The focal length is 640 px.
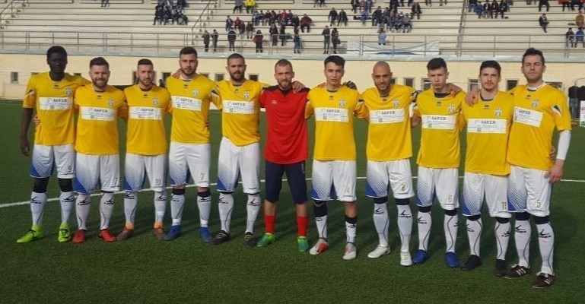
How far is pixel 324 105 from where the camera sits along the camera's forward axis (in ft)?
24.4

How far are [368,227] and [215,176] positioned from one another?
4743mm

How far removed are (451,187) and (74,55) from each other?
3603 cm

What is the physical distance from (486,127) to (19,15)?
44.7m

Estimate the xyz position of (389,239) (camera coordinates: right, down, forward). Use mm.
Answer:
(1274, 1139, 8383)

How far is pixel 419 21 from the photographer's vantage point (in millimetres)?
39125

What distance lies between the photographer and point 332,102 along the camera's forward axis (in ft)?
24.3

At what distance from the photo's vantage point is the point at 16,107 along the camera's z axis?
30766 millimetres

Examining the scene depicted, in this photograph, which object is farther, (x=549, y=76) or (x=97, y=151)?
(x=549, y=76)

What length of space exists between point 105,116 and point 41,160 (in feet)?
3.14

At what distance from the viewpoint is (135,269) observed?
22.3ft

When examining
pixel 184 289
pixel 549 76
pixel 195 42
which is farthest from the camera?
pixel 195 42

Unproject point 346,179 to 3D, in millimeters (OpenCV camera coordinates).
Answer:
(629, 324, 7469)

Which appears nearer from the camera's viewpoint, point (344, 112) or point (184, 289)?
point (184, 289)

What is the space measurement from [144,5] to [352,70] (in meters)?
18.0

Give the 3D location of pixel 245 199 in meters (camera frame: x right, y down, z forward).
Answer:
(-0.79, 0.79, 10.67)

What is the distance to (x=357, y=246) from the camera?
796cm

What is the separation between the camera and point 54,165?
315 inches

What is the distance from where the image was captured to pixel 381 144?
23.9 feet

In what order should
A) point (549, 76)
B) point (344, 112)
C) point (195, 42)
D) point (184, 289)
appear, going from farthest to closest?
1. point (195, 42)
2. point (549, 76)
3. point (344, 112)
4. point (184, 289)

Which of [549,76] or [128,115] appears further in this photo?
[549,76]

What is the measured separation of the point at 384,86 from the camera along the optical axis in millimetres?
7230

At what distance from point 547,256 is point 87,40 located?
38824 mm
